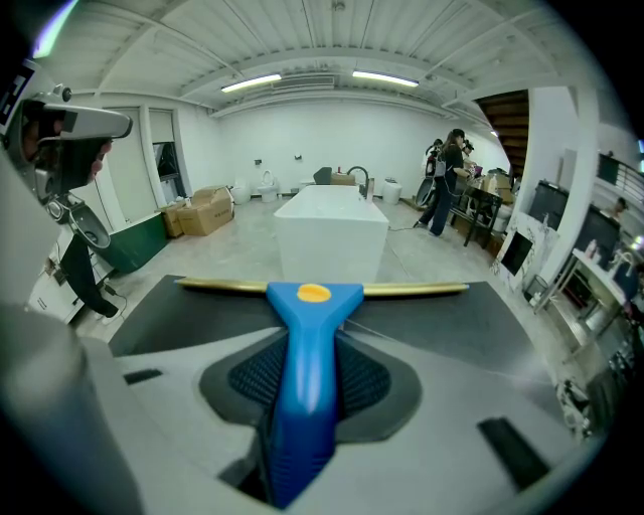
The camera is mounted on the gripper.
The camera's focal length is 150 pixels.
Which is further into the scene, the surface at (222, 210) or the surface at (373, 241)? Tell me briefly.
Looks like the surface at (222, 210).
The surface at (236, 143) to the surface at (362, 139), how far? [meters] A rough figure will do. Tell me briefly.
Around 3.3 metres.
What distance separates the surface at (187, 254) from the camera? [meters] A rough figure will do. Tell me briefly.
It's roughly 1.7 metres from the lens.
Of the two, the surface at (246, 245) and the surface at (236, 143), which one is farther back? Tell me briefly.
the surface at (236, 143)
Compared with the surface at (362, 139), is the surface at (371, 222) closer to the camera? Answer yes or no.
Yes.
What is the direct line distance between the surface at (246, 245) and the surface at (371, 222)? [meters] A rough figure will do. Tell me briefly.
Just about 1.6 metres.
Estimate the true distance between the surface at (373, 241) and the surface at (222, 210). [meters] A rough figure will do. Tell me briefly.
Best guess: 2.6 metres.
